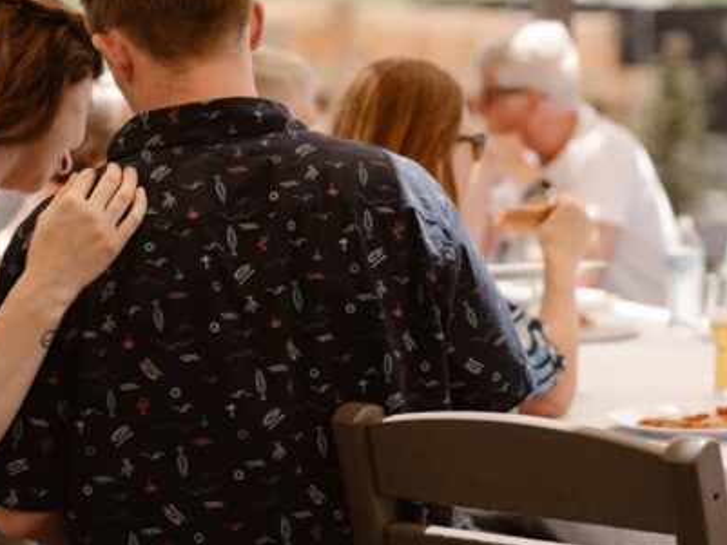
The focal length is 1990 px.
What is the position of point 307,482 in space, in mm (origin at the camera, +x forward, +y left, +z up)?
(1868, 52, -195)

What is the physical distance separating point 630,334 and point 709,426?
989mm

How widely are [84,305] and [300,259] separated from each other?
0.20 meters

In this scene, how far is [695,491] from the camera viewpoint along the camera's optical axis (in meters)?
1.58

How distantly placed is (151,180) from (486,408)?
40 cm

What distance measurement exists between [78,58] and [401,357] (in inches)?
19.1

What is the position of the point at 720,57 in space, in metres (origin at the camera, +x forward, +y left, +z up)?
(64.56, -11.70, 7.05)

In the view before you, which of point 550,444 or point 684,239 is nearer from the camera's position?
point 550,444

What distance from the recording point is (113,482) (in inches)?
73.8

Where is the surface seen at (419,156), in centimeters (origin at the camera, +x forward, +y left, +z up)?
(290, -8, 17)

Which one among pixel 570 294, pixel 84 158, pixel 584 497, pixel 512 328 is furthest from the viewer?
pixel 84 158

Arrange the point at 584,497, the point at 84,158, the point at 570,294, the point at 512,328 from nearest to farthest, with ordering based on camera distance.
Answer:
the point at 584,497 → the point at 512,328 → the point at 570,294 → the point at 84,158

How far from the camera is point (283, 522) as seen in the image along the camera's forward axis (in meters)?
1.87

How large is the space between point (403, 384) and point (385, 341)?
0.05 meters

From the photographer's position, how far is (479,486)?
172 centimetres

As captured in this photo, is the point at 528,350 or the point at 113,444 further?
the point at 528,350

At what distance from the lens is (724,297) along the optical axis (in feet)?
9.29

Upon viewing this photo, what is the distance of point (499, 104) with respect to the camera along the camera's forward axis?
14.7ft

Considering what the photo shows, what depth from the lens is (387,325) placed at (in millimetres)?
1861

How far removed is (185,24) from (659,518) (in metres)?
0.64

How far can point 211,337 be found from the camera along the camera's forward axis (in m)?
1.84

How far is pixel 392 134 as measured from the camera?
2902 mm

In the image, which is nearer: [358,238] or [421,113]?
[358,238]
